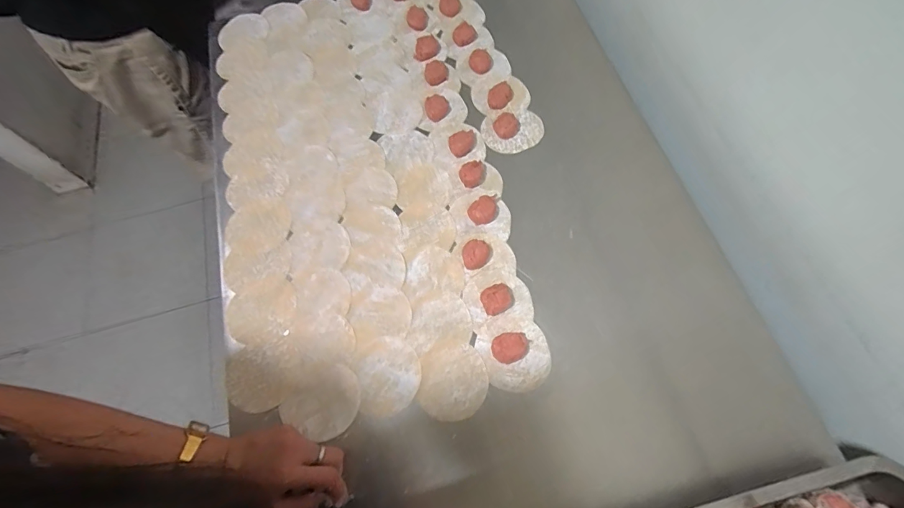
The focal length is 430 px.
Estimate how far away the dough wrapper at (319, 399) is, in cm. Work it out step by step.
Edge pixels: (283, 423), (351, 369)
Actual span ≈ 9.5 cm
Span in pixels = sqrt((351 - 283)^2 + (423 - 369)^2) = 87 px
Distance from the camera = focal length * actual span / span in pixels = 430 * 9.5 / 87 = 47.0 cm
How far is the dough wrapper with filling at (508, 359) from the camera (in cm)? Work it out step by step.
Edge pixels: (475, 348), (549, 348)
Actual span ≈ 8.2 cm
Span in pixels = 549 - 475 = 74 px
Distance from the camera = focal length * actual span / span in pixels = 430 * 8.2 / 74 = 47.6 cm
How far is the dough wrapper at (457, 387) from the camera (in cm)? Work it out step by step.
Edge pixels: (450, 343), (450, 422)
Actual span ≈ 8.7 cm
Span in pixels = 422 - 343 = 79 px
Distance from the camera = focal length * actual span / span in pixels = 430 * 8.7 / 79 = 47.4 cm
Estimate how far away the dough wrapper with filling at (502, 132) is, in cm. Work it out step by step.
Edge pixels: (480, 131), (544, 131)
Actual span ≈ 9.0 cm
Span in pixels = 544 - 480 = 64 px
Distance from the camera = focal length * actual span / span in pixels = 430 * 9.0 / 64 = 60.5 cm
